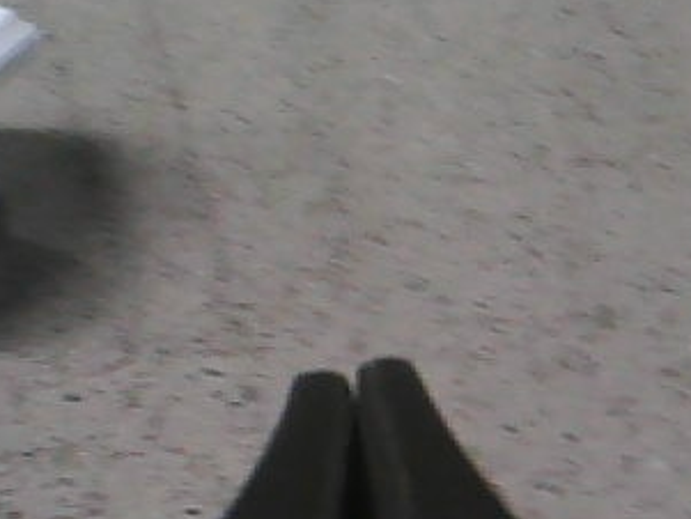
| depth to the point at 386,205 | 33 centimetres |
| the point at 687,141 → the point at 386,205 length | 9 centimetres |
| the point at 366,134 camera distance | 36 centimetres |
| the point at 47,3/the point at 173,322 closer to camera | The point at 173,322 |
